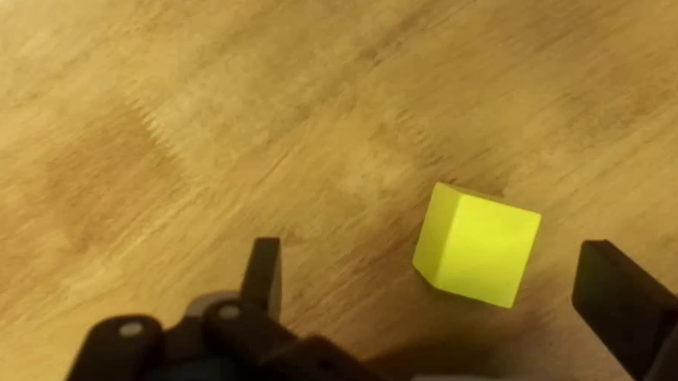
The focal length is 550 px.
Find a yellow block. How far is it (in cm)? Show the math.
Position in the image: (476, 239)
Endpoints: (422, 230), (526, 261)
Span in pixels = sqrt((526 - 422)^2 + (261 - 230)^2) = 109 px
True span ≈ 3.8 cm
Distance from the camera = focal length * true span / span in pixels = 550 * 3.8 / 109 = 19.2 cm
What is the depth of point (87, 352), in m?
0.101
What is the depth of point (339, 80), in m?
0.210
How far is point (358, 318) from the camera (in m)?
0.221
